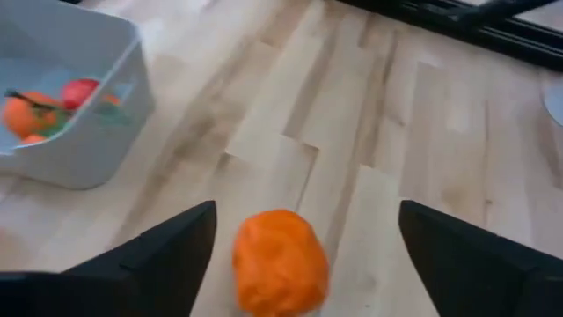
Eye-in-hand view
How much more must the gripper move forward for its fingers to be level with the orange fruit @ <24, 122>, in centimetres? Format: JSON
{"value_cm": 13.3}
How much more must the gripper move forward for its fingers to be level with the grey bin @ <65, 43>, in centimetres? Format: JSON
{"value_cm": 20.2}
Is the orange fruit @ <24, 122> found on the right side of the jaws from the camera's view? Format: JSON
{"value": false}
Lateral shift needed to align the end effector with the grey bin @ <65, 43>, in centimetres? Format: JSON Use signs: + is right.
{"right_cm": -22.6}
